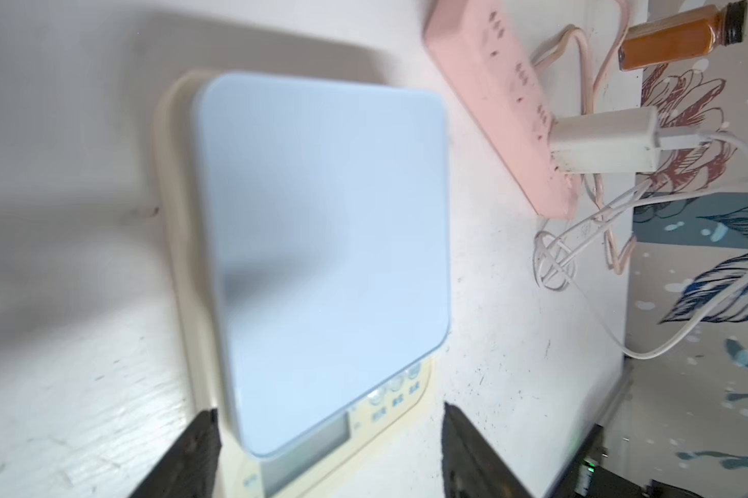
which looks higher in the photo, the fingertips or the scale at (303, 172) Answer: The scale at (303, 172).
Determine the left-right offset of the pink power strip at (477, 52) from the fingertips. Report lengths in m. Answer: Right by 0.088 m.
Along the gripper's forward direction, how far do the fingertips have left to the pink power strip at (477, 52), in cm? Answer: 15.8 cm.
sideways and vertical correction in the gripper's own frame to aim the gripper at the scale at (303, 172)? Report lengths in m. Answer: Left by 0.007 m, up by 0.049 m.
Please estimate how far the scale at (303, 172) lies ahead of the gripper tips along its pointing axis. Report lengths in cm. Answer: 6.0 cm.
